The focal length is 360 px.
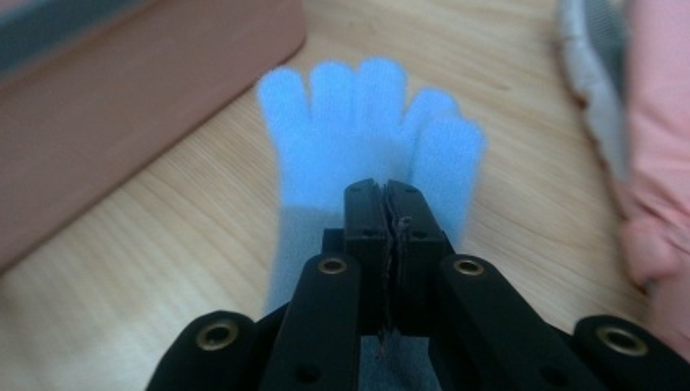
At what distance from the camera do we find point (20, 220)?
0.504 feet

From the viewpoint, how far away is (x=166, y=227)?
0.552 ft

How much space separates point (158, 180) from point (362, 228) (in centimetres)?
14.7

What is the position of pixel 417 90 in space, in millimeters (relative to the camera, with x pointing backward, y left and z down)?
(-199, -41, -59)

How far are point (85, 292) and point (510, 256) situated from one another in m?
0.184

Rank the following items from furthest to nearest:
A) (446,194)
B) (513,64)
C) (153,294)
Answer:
(513,64)
(153,294)
(446,194)

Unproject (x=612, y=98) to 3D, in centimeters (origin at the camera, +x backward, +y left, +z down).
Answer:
(-15.4, -11.8, -4.2)

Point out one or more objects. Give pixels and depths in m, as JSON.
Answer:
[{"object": "blue glove", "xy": [366, 139], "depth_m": 0.120}]

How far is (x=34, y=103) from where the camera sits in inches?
5.15

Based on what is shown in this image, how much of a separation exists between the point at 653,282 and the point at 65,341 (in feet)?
0.731

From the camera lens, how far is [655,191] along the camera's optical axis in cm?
12.4

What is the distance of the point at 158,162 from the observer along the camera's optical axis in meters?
0.190

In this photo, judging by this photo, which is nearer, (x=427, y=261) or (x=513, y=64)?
(x=427, y=261)

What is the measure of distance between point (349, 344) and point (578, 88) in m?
0.184

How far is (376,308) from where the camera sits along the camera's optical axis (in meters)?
0.078

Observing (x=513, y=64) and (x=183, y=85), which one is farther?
(x=513, y=64)

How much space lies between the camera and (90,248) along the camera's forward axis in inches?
6.54

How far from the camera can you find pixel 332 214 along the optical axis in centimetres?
10.7
